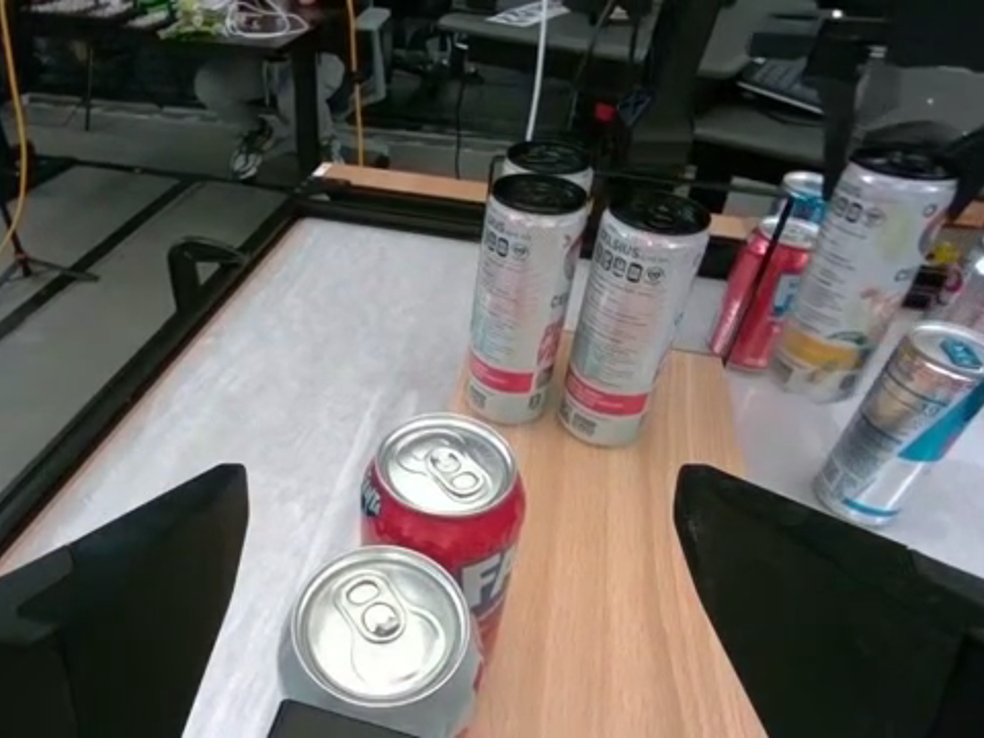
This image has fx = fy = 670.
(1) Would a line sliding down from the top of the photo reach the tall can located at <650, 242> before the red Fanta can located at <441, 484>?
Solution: yes
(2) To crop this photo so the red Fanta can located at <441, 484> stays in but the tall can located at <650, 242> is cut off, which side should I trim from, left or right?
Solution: right
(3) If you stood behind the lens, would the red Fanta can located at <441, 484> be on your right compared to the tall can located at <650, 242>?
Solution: no
